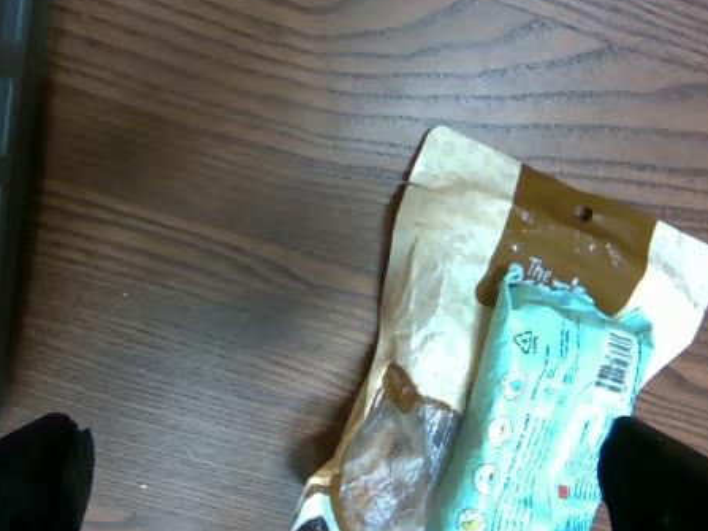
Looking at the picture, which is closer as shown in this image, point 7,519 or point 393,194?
point 7,519

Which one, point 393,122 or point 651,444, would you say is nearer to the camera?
point 651,444

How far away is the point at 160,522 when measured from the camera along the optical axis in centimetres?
26.8

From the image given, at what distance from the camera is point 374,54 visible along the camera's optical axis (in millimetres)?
212

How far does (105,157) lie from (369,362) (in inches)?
5.95

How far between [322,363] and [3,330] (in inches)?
5.75

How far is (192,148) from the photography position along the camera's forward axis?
0.217 metres

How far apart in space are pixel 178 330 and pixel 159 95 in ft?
0.345

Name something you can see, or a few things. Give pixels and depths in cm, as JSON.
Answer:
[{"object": "brown snack bag", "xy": [463, 278], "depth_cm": 21.4}, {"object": "teal packet", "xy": [540, 436], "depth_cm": 21.0}]

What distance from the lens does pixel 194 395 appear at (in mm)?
248

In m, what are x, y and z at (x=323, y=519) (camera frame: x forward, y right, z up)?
(0.237, -0.014, -0.117)

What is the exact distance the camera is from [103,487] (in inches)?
10.22

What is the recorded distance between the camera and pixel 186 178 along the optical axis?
0.721ft

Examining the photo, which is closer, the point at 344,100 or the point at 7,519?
the point at 7,519

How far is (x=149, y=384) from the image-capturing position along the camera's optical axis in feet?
0.804

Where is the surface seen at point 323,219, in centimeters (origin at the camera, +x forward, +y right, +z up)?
(22.9, -1.4, 2.0)

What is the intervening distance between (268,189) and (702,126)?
192 millimetres

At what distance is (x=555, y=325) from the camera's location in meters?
0.209
